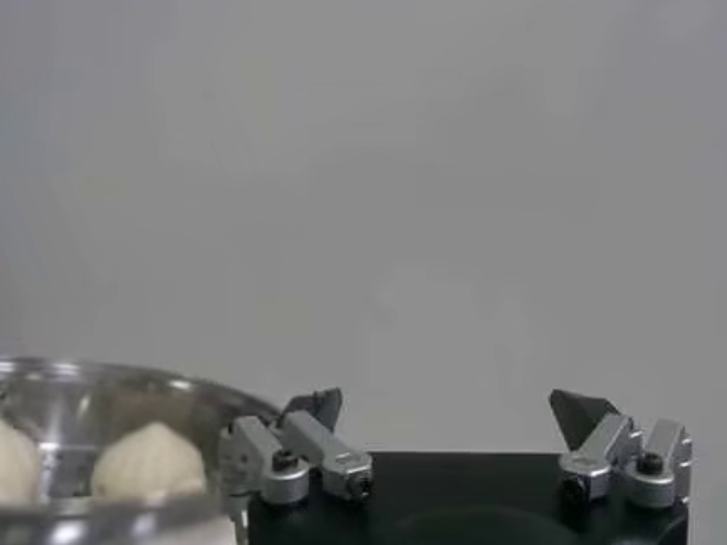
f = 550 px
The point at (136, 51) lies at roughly 0.85 m from the camera.
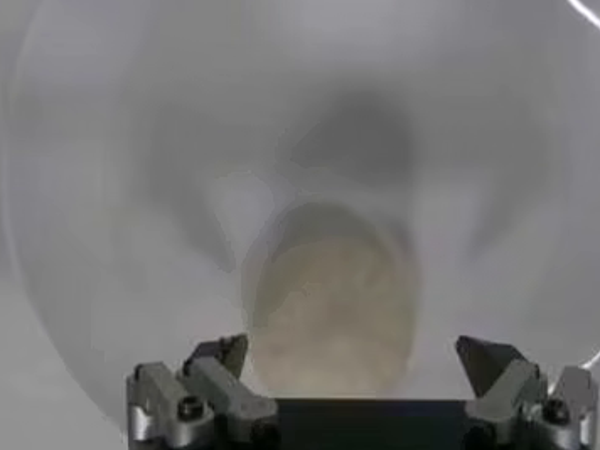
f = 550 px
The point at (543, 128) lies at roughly 0.28 m from the camera.
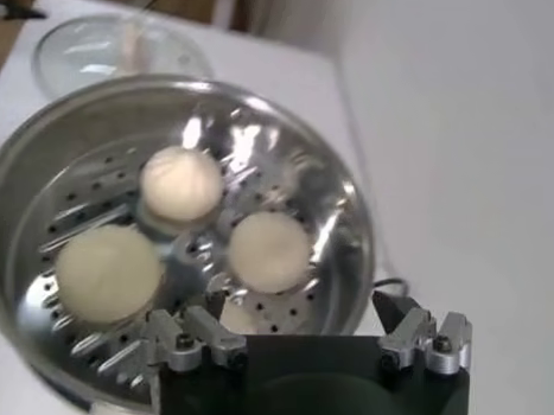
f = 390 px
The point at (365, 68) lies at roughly 0.78 m from the camera.
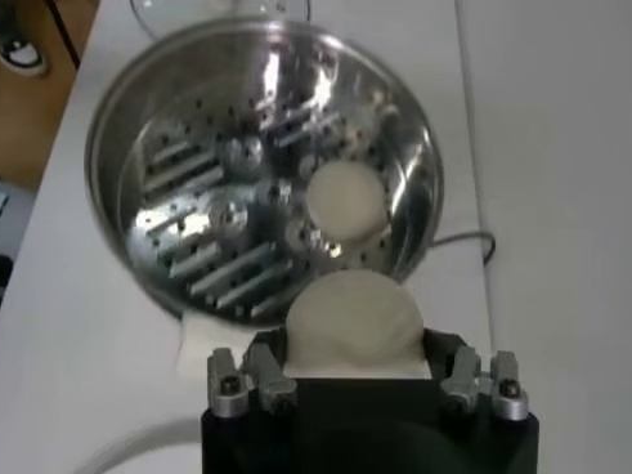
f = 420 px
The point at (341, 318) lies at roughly 0.22 m from the camera.
